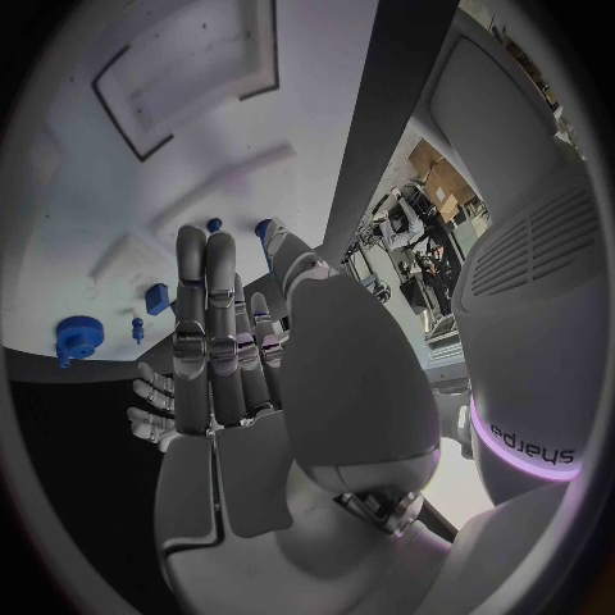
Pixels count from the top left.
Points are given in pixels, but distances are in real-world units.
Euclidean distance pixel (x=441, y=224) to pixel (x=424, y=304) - 1.30 m
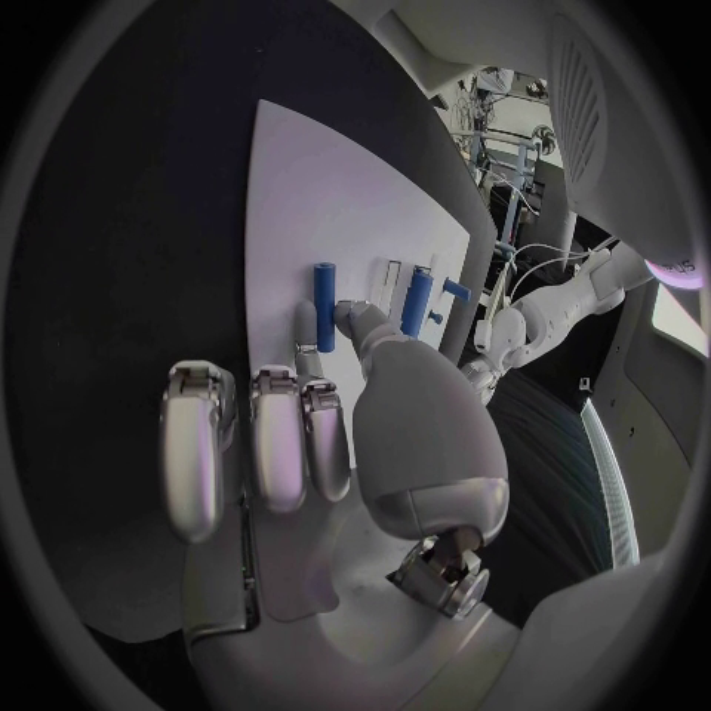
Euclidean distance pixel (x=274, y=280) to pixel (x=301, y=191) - 0.05 m
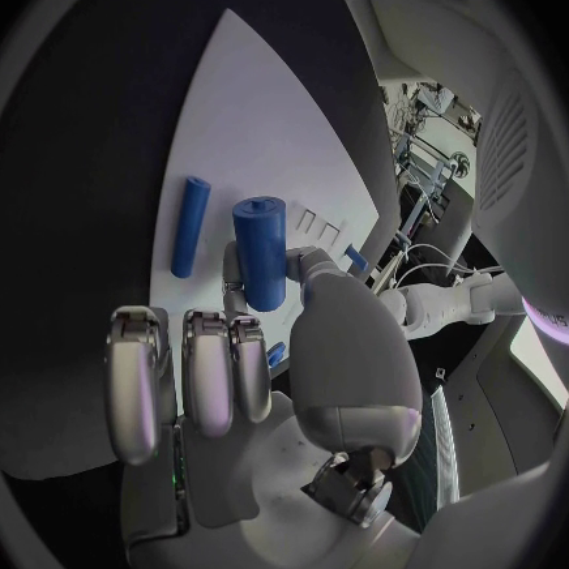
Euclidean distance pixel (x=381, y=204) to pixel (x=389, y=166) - 0.08 m
